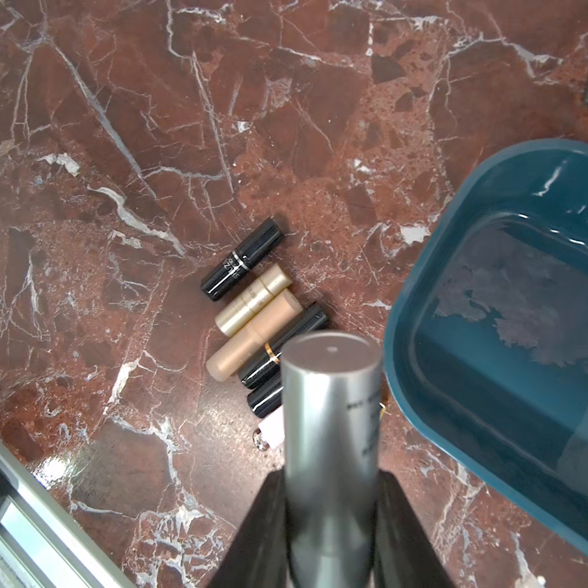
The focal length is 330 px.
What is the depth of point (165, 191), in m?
0.30
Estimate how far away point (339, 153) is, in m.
0.27
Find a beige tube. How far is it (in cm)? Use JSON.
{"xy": [284, 307], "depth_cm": 24.4}
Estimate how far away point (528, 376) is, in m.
0.22
